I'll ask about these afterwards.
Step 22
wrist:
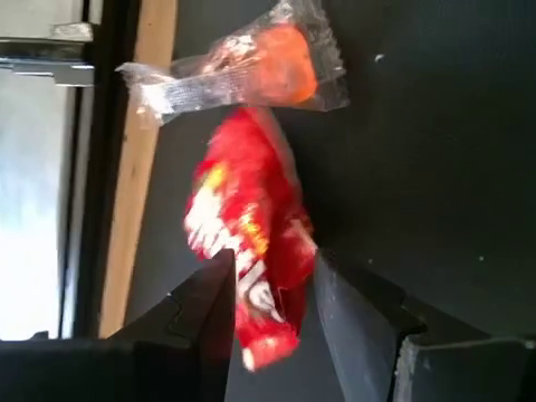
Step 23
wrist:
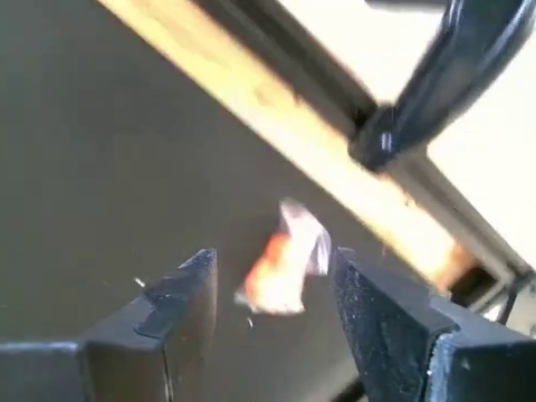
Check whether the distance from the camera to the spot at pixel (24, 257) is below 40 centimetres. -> Yes.
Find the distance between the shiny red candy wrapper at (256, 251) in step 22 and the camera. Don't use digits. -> Eleven centimetres.
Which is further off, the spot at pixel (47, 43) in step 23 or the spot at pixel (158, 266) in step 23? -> The spot at pixel (158, 266) in step 23.
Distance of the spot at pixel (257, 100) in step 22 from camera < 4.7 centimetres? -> No.
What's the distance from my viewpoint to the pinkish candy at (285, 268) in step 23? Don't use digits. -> Nineteen centimetres.
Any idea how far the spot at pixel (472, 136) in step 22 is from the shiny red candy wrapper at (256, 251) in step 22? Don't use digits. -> Seven centimetres.
